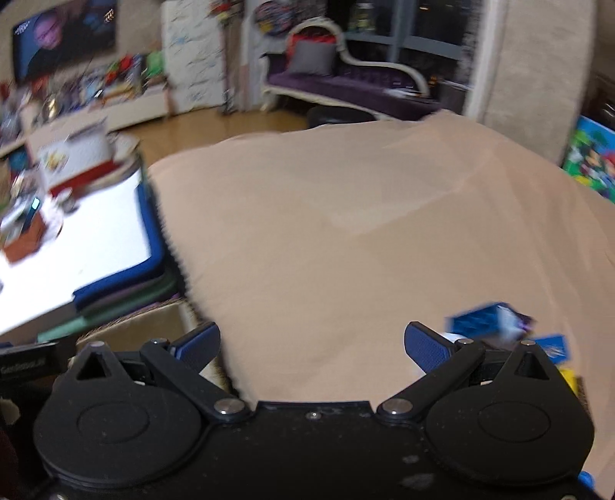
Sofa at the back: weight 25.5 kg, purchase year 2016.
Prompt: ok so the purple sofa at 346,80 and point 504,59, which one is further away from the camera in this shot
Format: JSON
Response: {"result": "purple sofa at 346,80"}

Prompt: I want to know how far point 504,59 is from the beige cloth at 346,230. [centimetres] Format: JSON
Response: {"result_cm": 88.1}

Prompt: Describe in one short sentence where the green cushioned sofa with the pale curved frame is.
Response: The sofa with the pale curved frame is purple rather than green, and it is at the back of the room near the window.

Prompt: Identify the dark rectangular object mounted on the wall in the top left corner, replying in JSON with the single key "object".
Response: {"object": "television"}

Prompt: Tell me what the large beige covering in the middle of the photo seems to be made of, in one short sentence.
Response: It seems to be made of fabric.

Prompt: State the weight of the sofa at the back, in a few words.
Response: 25.5 kg

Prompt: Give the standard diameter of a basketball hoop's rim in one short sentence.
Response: A standard basketball rim is 18 inches, or about 46 cm, in diameter.

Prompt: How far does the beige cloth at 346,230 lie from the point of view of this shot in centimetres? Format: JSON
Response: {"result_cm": 43.2}

